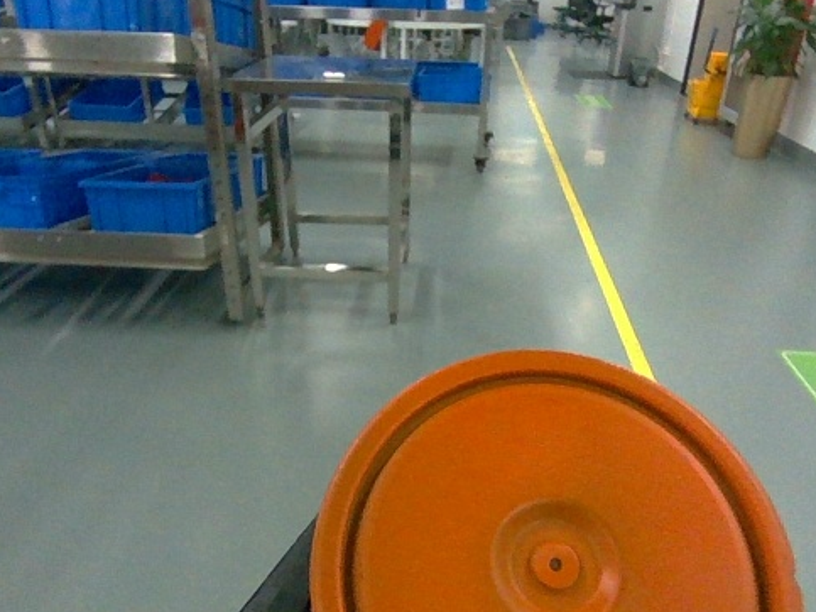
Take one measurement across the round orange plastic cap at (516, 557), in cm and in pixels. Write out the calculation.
True size ≈ 4.8 cm
Edges: (313, 557), (791, 557)
Size in pixels = 791 − 313 = 478 px
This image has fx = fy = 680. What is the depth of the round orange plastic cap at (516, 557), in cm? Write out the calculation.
Depth = focal length × true size / size in pixels = 680 × 4.8 / 478 = 6.8 cm
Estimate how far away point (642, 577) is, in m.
0.067
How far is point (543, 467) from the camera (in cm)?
6.8
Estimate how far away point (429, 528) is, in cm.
6.9
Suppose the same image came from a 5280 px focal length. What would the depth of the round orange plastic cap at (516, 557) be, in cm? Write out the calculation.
Depth = focal length × true size / size in pixels = 5280 × 4.8 / 478 = 53.0 cm
